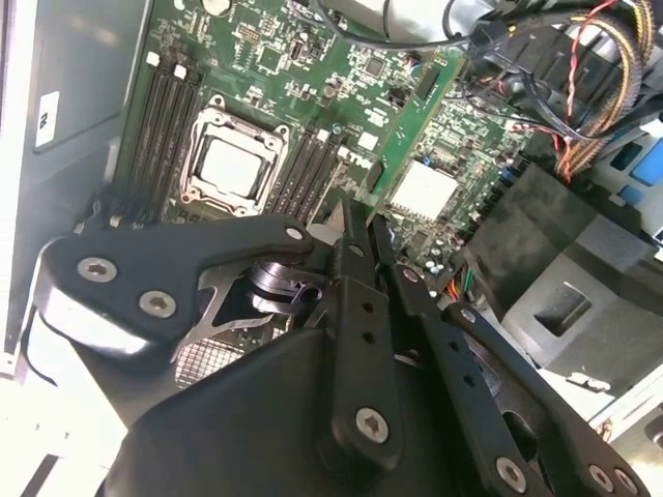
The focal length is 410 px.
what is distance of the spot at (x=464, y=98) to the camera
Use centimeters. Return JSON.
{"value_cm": 32.2}

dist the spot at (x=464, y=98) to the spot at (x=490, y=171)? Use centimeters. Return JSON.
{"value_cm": 6.9}

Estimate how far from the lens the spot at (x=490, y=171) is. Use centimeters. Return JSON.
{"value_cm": 35.4}

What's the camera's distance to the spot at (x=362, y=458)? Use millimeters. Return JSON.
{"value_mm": 61}

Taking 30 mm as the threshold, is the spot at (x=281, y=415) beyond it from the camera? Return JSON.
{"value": true}

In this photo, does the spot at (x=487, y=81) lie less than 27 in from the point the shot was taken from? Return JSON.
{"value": true}

